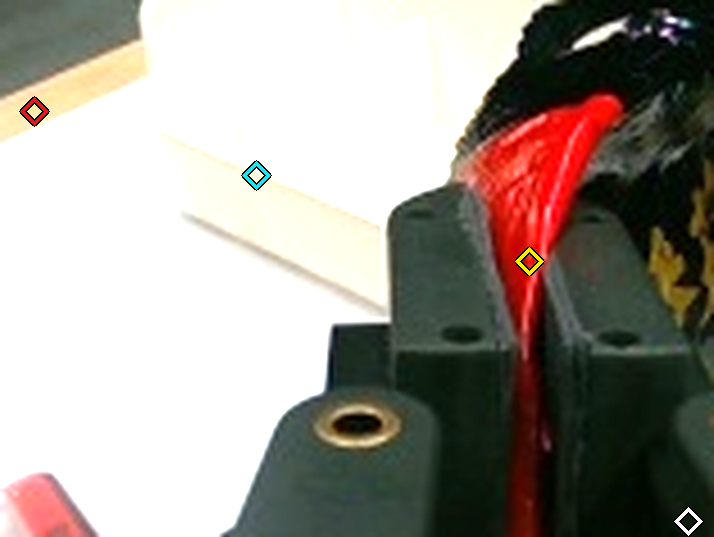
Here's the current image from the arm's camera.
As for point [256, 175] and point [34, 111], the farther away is point [34, 111].
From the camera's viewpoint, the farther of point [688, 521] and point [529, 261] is point [529, 261].
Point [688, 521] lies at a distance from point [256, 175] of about 32.5 cm.
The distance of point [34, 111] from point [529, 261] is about 49.5 cm.
